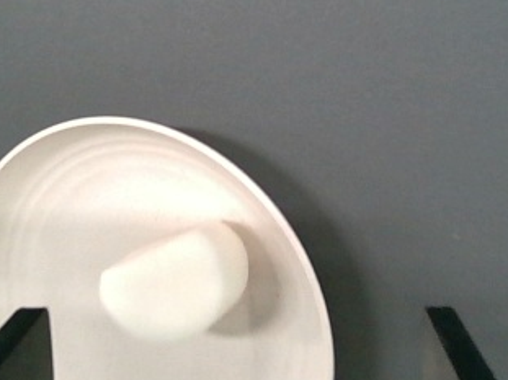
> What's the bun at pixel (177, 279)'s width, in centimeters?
Approximately 4.3 centimeters
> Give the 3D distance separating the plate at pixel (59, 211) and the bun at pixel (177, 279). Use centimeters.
Approximately 7.9 centimeters
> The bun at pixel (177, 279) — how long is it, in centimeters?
Approximately 6.5 centimeters
